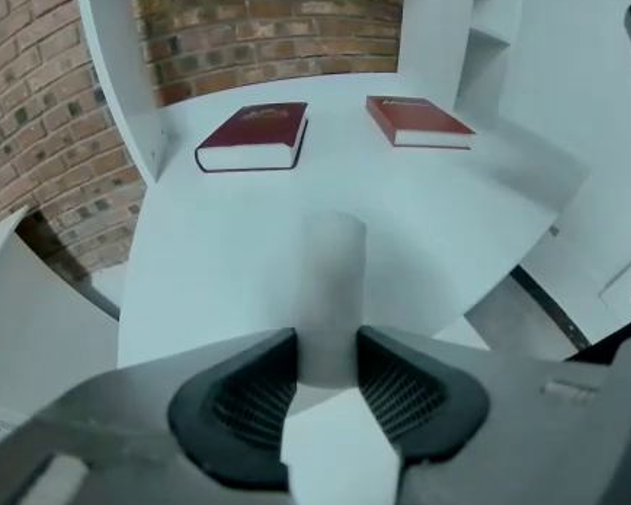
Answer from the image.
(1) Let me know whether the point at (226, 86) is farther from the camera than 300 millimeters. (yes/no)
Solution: yes
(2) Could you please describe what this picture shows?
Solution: A gripper with black fingers holds a pale, blurry object over a white surface where two red books lie, with a brick wall behind.
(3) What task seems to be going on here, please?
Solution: The gripper seems to be picking up or placing a pale object on the white surface.
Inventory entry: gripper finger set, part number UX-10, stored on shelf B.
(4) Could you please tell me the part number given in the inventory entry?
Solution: The part number is UX-10.
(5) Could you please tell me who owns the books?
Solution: The photo can't tell me that.
